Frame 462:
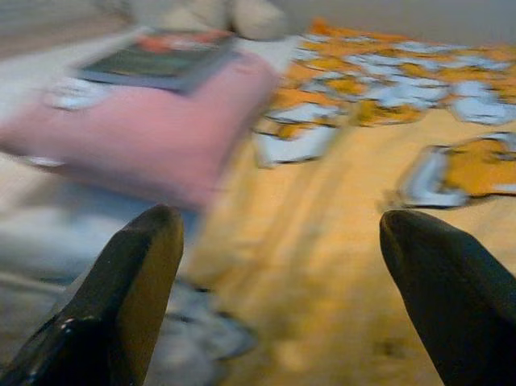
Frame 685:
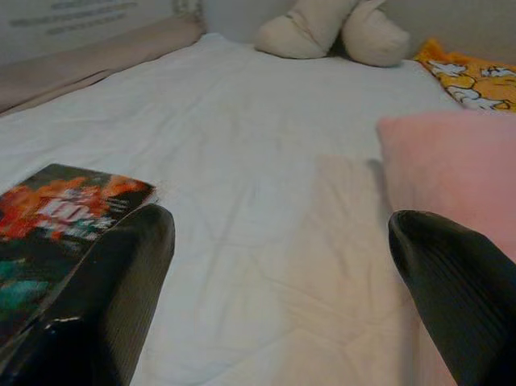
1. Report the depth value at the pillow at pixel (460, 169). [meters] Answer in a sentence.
Seen from the camera, the pillow at pixel (460, 169) lies at a depth of 0.245 m.
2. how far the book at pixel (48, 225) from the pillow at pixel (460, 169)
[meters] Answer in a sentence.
Measured in 3D, the distance from the book at pixel (48, 225) to the pillow at pixel (460, 169) is 0.366 m.
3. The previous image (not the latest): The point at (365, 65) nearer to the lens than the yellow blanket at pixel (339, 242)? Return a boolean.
False
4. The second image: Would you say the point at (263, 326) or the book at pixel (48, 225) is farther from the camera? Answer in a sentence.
Of the point at (263, 326) and the book at pixel (48, 225), the camera is farther from the book at pixel (48, 225).
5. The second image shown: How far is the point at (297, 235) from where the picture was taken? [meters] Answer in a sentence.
The camera sees the point at (297, 235) at a depth of 0.349 m.
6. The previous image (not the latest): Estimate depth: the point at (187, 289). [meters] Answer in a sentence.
The point at (187, 289) has a depth from the camera of 0.328 m.
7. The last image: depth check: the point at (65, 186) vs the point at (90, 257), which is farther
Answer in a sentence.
Given the point at (65, 186) and the point at (90, 257), the farther one from the lens is the point at (65, 186).
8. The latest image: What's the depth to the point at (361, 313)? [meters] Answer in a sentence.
The z-distance from the camera to the point at (361, 313) is 0.272 m.
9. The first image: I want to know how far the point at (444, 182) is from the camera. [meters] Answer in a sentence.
The picture puts the point at (444, 182) at a depth of 0.367 m.
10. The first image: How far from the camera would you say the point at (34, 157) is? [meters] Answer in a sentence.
Judging by eye, the point at (34, 157) is 0.342 m from the camera.
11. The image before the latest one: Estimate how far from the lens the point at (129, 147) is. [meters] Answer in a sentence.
Relative to the camera, the point at (129, 147) sits at a depth of 0.320 m.
